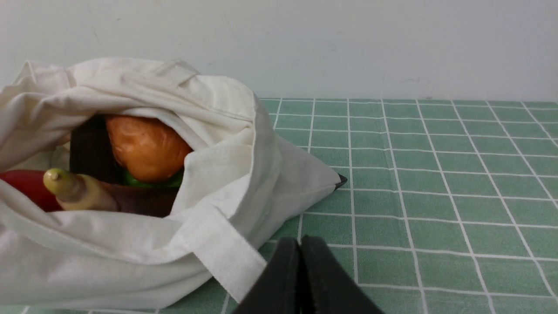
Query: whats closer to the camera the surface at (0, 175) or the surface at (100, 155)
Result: The surface at (0, 175) is closer.
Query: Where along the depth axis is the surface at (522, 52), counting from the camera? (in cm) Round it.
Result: The camera is 53 centimetres from the surface at (522, 52).
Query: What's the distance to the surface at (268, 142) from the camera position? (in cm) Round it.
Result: I'd say 26 centimetres.
